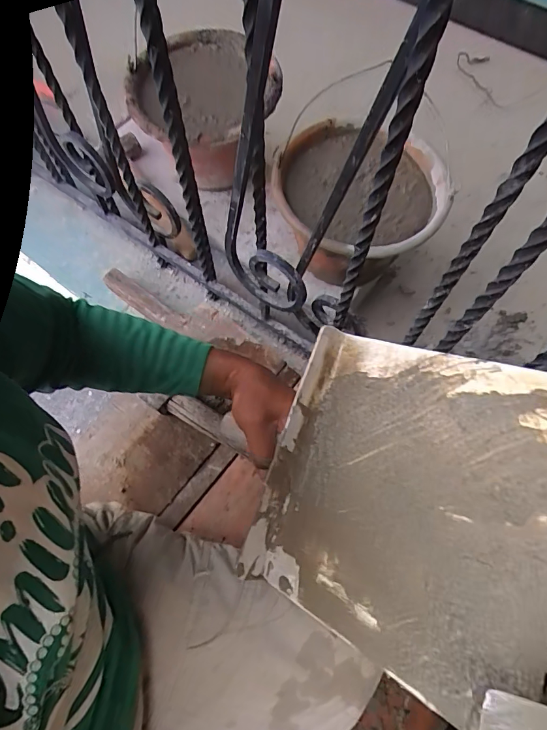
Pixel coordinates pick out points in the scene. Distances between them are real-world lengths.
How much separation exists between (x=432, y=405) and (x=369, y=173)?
42.3 centimetres

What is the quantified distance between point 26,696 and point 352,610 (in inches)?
9.00

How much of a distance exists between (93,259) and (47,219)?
0.123m

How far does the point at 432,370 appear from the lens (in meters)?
0.360

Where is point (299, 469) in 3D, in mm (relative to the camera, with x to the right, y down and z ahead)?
(25, 100, 405)

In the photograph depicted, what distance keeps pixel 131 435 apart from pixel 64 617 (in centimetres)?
37.3

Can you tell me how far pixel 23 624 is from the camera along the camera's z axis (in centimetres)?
24.1

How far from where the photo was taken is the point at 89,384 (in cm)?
47.1

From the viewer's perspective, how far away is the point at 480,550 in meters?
0.300

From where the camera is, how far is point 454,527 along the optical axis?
0.315 meters

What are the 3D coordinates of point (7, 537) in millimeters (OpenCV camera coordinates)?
(-151, 97, 239)

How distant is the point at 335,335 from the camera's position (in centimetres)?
41.5

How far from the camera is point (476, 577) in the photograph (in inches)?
11.65

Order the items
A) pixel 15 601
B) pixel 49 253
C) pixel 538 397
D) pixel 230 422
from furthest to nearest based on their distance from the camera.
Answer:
pixel 49 253
pixel 230 422
pixel 538 397
pixel 15 601

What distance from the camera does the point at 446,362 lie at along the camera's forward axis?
0.354 meters

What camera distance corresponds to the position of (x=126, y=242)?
0.758 meters

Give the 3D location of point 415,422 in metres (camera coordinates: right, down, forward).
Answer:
(0.119, 0.048, 0.353)

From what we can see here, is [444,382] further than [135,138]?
No

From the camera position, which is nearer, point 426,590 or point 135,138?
point 426,590

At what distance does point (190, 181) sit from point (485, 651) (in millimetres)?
507

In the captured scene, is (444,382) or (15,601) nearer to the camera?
(15,601)

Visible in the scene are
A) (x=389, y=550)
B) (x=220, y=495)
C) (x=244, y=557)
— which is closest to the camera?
(x=389, y=550)

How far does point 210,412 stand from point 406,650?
360mm
